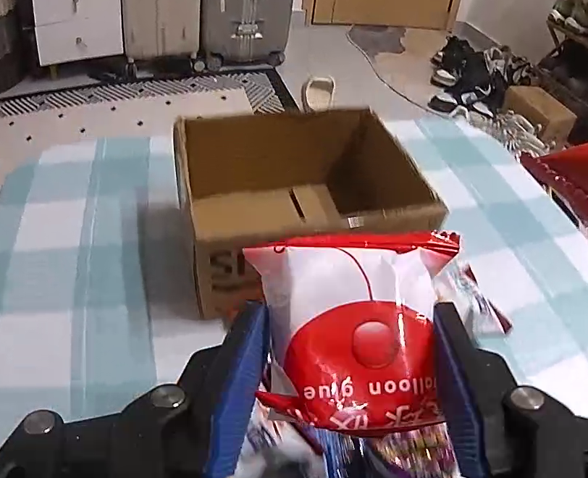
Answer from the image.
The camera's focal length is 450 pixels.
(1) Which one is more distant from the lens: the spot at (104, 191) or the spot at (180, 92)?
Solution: The spot at (180, 92)
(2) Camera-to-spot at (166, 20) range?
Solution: 1.80 m
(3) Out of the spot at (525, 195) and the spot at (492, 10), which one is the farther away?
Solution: The spot at (492, 10)
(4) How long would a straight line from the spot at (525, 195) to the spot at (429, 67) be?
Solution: 1.92 m
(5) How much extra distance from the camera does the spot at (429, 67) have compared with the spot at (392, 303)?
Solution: 2.22 m
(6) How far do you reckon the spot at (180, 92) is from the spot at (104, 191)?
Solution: 1.45 m
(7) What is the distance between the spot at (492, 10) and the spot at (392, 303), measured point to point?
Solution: 3.09 m
